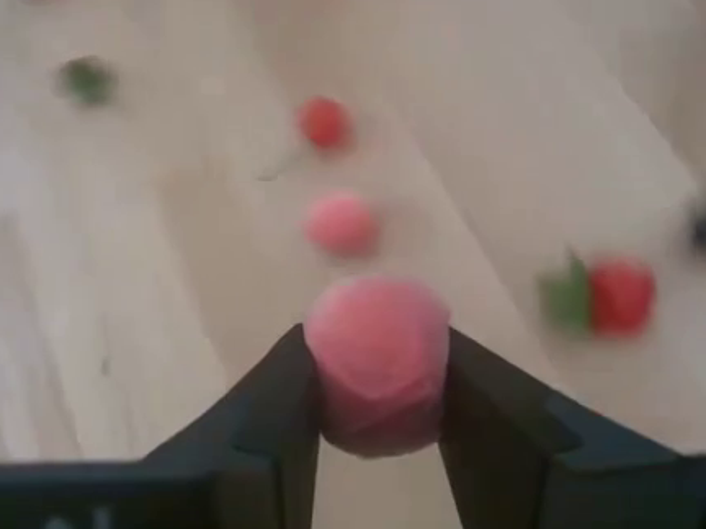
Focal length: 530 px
How far from the spot at pixel (157, 38) is the pink berry at (375, 361) (cm)? -> About 31.9 centimeters
I want to know how far the pink berry at (375, 361) is from the camera. I need it in cm. -> About 8.7 centimeters
How much distance separates the camera from the spot at pixel (311, 141) (cm)? -> About 28.7 centimeters
Which is closest to the camera between the spot at pixel (157, 38) and the spot at pixel (665, 227)? -> The spot at pixel (665, 227)
How far away does the spot at pixel (404, 105) sit from the point where this was shot (cm)? -> About 28.0 centimeters
From the viewpoint of this shot, is the spot at pixel (288, 335) under 4 centimeters away? Return a boolean. -> False
How far off is the spot at pixel (85, 164) from whoever took this picture (cm)? -> About 32.2 centimeters
How far from the camera would you say the spot at pixel (172, 133) is (cm)? -> About 31.2 centimeters
